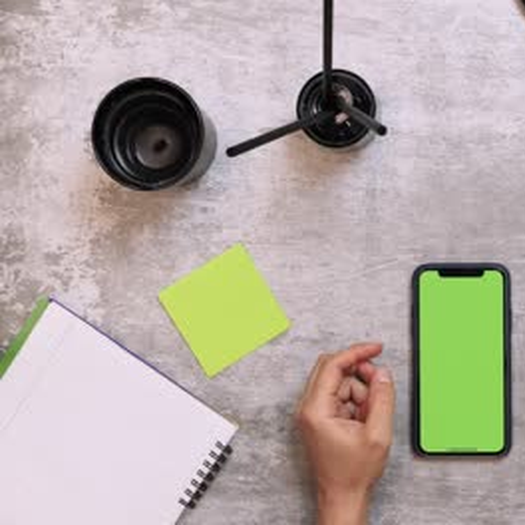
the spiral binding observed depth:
1.083 meters
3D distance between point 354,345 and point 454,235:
0.114 meters
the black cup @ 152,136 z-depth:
1.065 meters
